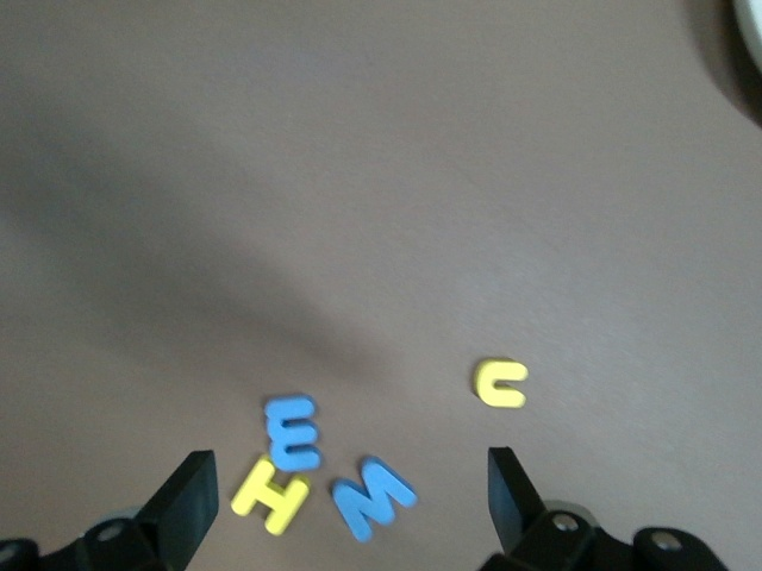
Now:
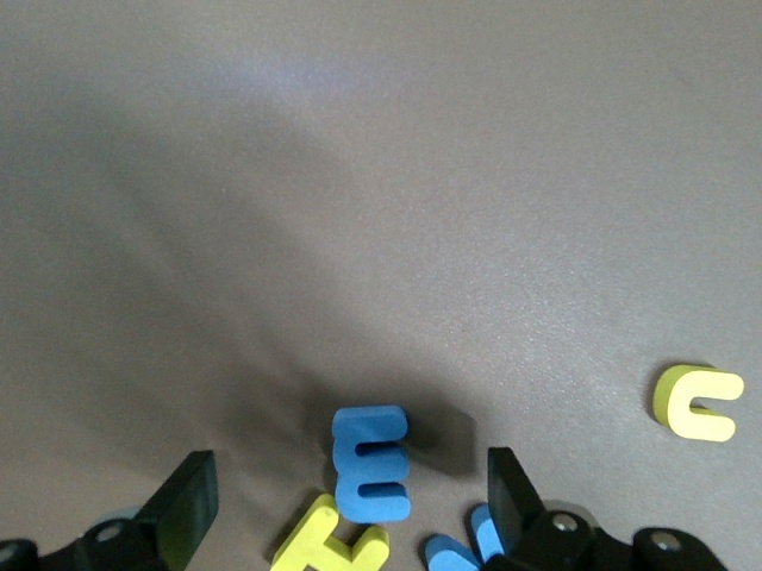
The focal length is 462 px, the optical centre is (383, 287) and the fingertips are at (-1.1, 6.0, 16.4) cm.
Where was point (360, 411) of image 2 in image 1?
[283, 399]
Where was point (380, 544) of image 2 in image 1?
[302, 485]
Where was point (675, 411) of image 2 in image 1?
[485, 388]
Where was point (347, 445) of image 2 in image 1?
[276, 421]
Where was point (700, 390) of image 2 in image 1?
[500, 375]
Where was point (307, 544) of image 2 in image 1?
[255, 486]
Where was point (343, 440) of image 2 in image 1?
[273, 418]
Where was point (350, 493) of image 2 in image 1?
[280, 452]
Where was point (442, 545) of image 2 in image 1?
[343, 484]
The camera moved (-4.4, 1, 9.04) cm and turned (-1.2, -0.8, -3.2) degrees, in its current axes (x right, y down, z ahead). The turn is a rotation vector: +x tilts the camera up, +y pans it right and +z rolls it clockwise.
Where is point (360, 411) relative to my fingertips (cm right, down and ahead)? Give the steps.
Same point in image 1: (283, 399)
Lens distortion: small
Without the rotation = (283, 399) rotated by (1.2, 0.8, 3.2) degrees = (284, 383)
Disparity in x = 284 - 360 = -76 px
Pixels from centre = 284 - 383 = -99 px
Depth = (focal length * move right - pixels from centre * move ahead) / disparity = (462 * (-4.4) - (-99) * 9.04) / (-76) = (-2032.8 - (-894.96)) / (-76) = -1137.84 / (-76) = 15.0 cm
Right of the camera = (x - centre x) * depth / focal length = (360 - 383) * 15.0 / 462 = -0.7 cm
Down from the camera = (y - centre y) * depth / focal length = (411 - 287) * 15.0 / 462 = 4.0 cm
From the fingertips = (right, down, depth) - fingertips = (-0.7, 4.0, 15.0) - (-1.1, 6.0, 16.4) = (0.4, -2.0, -1.4) cm
Is that point where the fingertips would close? no
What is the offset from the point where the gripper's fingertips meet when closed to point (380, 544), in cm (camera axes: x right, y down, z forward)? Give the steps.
Same point in image 1: (302, 485)
Lens distortion: small
Without the rotation = (302, 485) rotated by (1.2, 0.8, 3.2) degrees = (299, 469)
Disparity in x = 299 - 380 = -81 px
Pixels from centre = 299 - 383 = -84 px
Depth = (focal length * move right - pixels from centre * move ahead) / disparity = (462 * (-4.4) - (-84) * 9.04) / (-81) = (-2032.8 - (-759.36)) / (-81) = -1273.44 / (-81) = 15.7 cm
Right of the camera = (x - centre x) * depth / focal length = (380 - 383) * 15.7 / 462 = -0.1 cm
Down from the camera = (y - centre y) * depth / focal length = (544 - 287) * 15.7 / 462 = 8.7 cm
From the fingertips = (right, down, depth) - fingertips = (-0.1, 8.7, 15.7) - (-1.1, 6.0, 16.4) = (1.0, 2.7, -0.7) cm
Is that point where the fingertips would close? no
